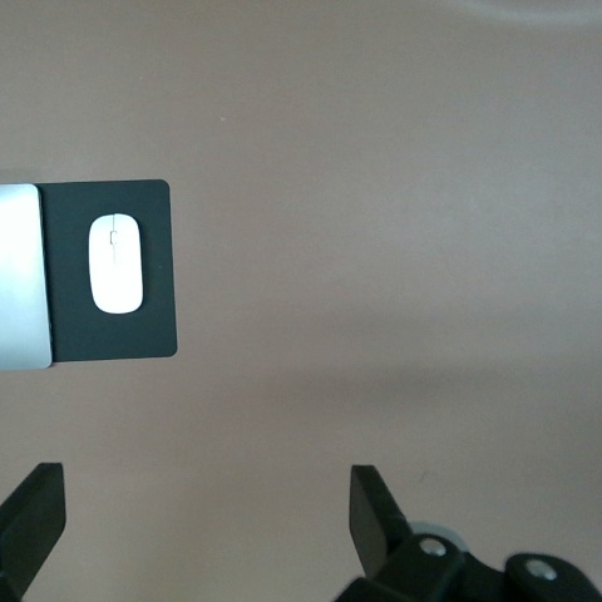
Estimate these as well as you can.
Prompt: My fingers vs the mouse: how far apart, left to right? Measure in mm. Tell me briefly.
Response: From here, 130 mm to the left.

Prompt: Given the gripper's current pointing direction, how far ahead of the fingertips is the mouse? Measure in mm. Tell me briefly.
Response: 398 mm ahead.

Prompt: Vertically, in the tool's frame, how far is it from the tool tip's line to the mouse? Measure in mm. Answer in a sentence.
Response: You need 106 mm up.

